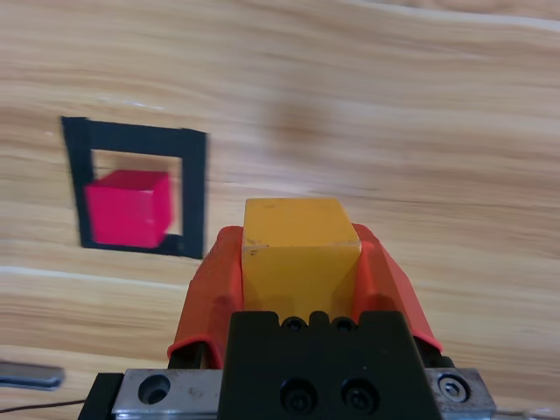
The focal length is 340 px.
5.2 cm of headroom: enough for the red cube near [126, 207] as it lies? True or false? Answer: true
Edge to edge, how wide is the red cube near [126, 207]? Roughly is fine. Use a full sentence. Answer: To grasp the red cube near [126, 207], the gripper must open about 5 cm.
